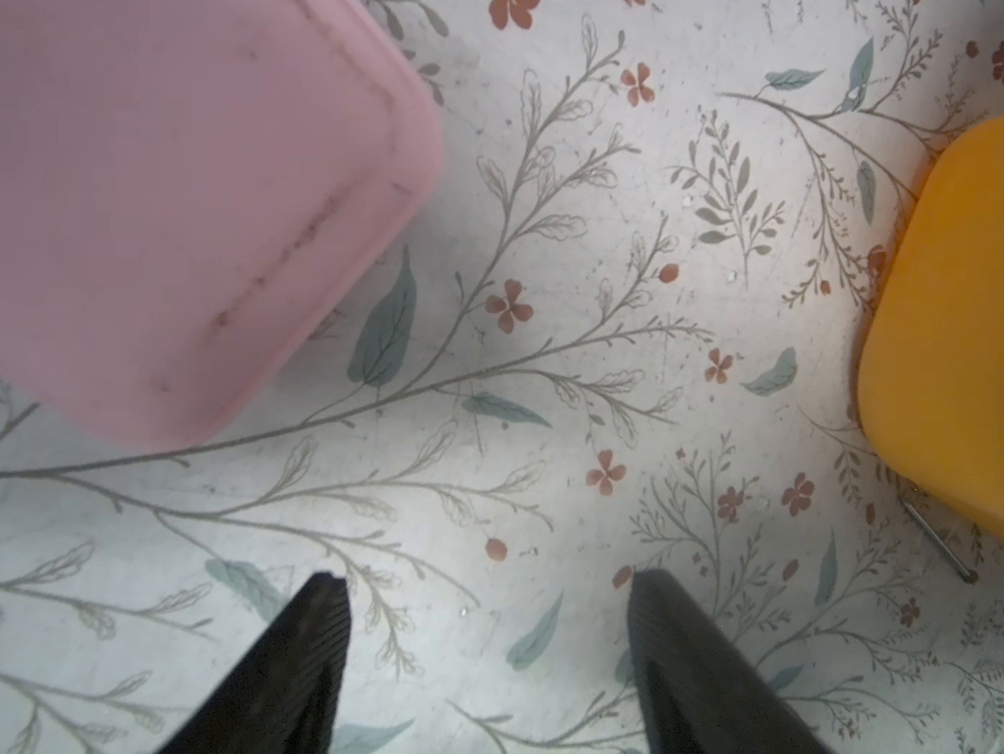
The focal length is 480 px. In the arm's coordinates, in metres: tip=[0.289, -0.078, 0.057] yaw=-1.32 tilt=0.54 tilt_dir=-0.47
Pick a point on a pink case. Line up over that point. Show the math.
Pink case: at (117, 129)
Spot straight below the gripper: (424, 501)
Offset right in the image ≈ -0.058 m
Offset up in the image ≈ 0.082 m
Image right, in the arm's axes = (cos(yaw), sin(yaw)) = (cos(-1.32), sin(-1.32)) = (0.248, -0.969)
Image up, in the arm's axes = (-sin(yaw), cos(yaw)) = (0.969, 0.248)
Move = offset right · image right + offset up · image up = -0.058 · (0.248, -0.969) + 0.082 · (0.969, 0.248) = (0.065, 0.077) m
Goal = tip + move = (0.289, -0.078) + (0.065, 0.077) = (0.354, -0.001) m
Distance to move = √(0.065² + 0.077²) = 0.101 m
Lined up to begin with (within 0.02 m)? 0.101 ≥ 0.02, so no
